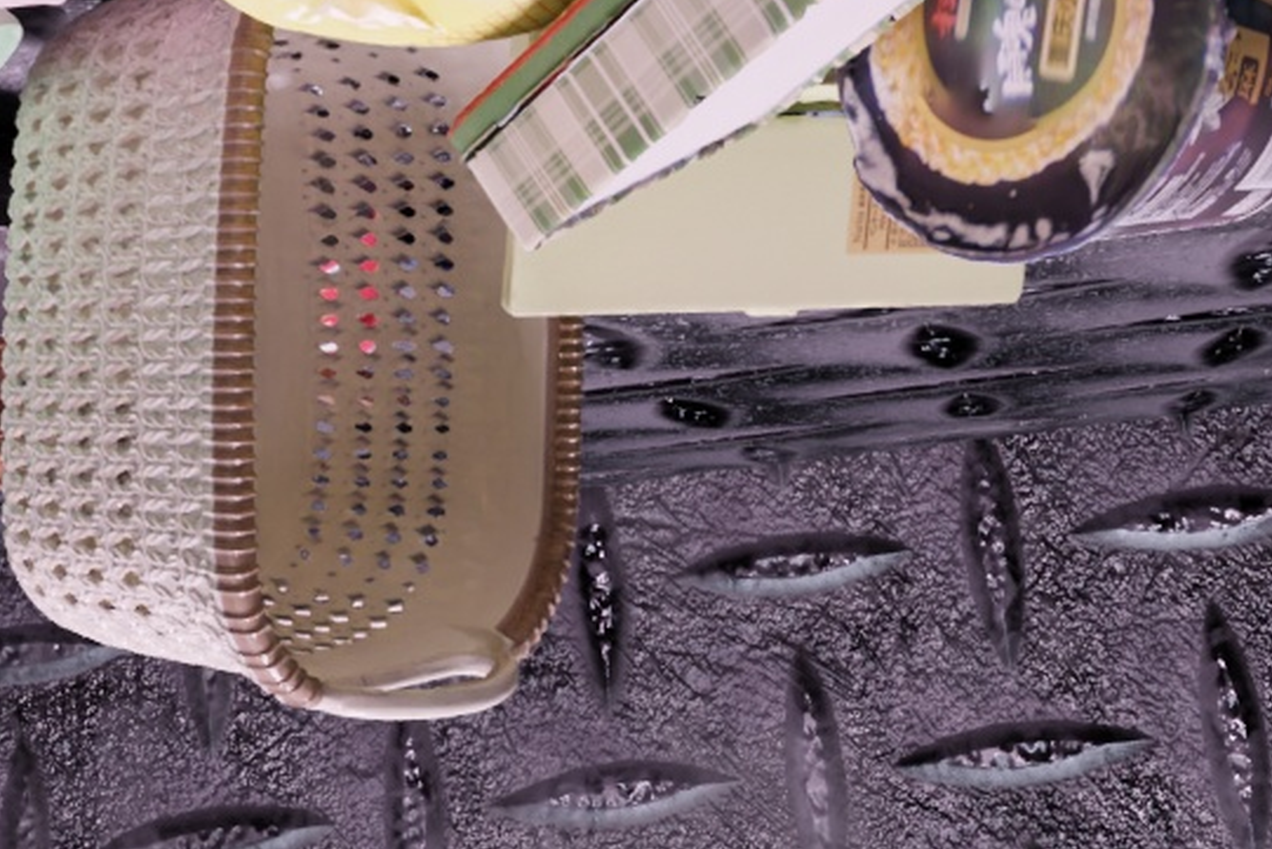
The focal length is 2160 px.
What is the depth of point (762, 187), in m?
0.684
